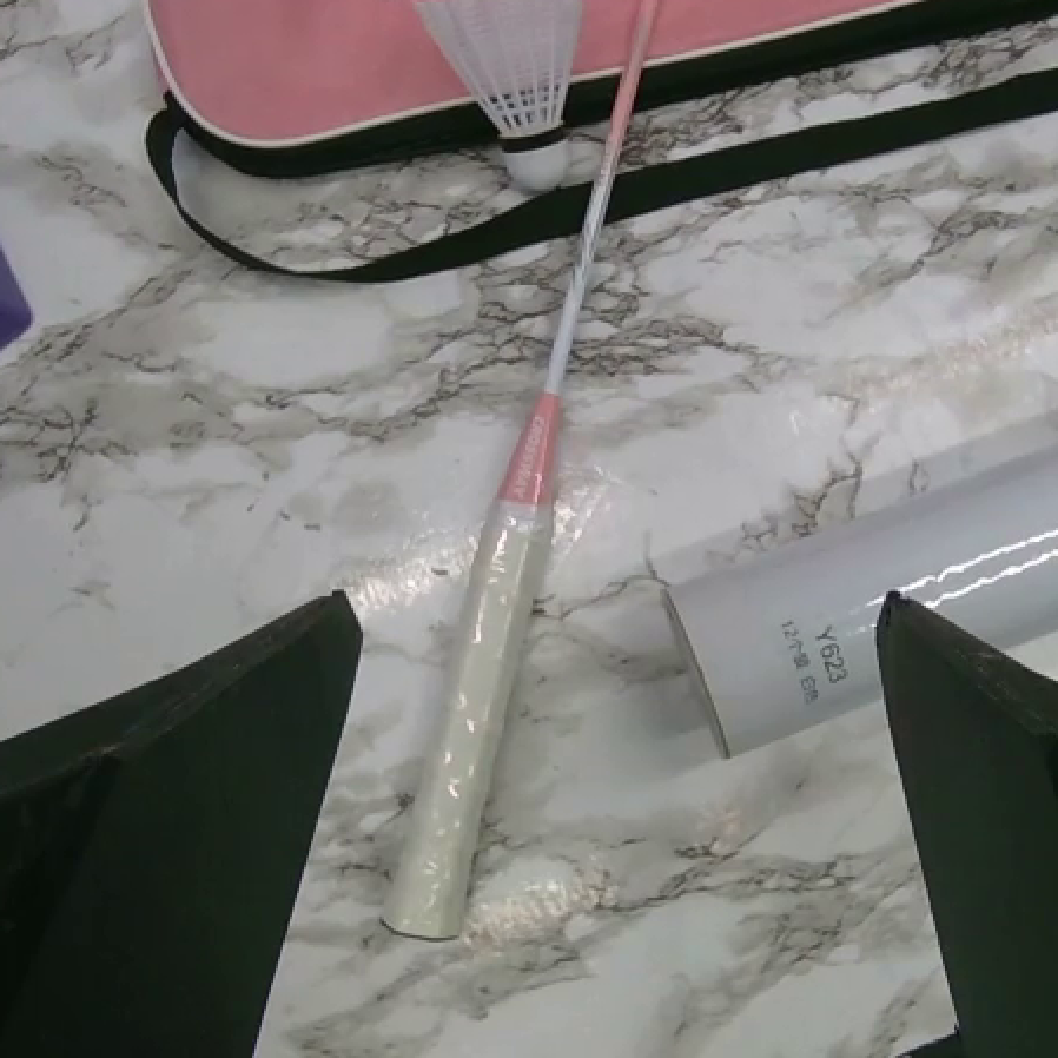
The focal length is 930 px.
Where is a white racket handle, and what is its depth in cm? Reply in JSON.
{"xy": [425, 903], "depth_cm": 33.2}
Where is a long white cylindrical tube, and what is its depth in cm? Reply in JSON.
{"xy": [1042, 540], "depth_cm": 31.6}
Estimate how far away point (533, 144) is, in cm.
36.1
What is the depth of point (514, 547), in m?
0.348
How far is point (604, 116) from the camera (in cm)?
38.6
